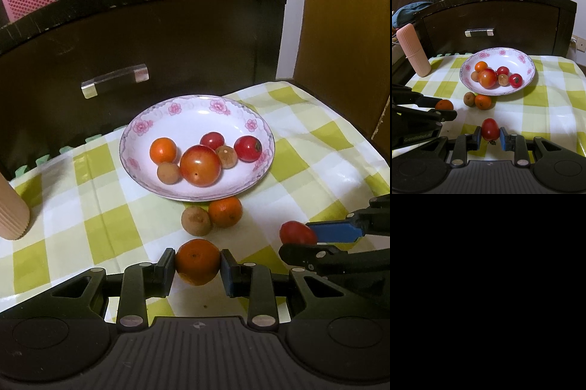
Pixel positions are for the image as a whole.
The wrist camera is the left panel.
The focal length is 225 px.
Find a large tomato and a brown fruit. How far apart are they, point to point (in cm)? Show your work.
Large tomato: at (200, 165), depth ~ 22.6 cm
Brown fruit: at (195, 221), depth ~ 21.0 cm
Gap in the image plane ~ 5.5 cm
Depth gap = 22.6 - 21.0 = 1.6 cm
Straight-line distance = sqrt(gap in the image plane**2 + depth gap**2) = sqrt(5.5**2 + 1.6**2) = 5.7 cm
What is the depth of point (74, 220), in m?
0.23
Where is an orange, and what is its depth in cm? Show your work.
Location: (225, 212)
Edge pixels: (209, 217), (242, 208)
Apparent span = sqrt((242 - 209)**2 + (217 - 208)**2) = 34 px
Real span ~ 3.3 cm
Depth = focal length * real span / apparent span = 225 * 3.3 / 34 = 21.8 cm
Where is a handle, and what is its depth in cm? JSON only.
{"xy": [115, 79], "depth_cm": 24.8}
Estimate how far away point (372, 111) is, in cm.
53.8
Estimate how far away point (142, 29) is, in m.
0.22
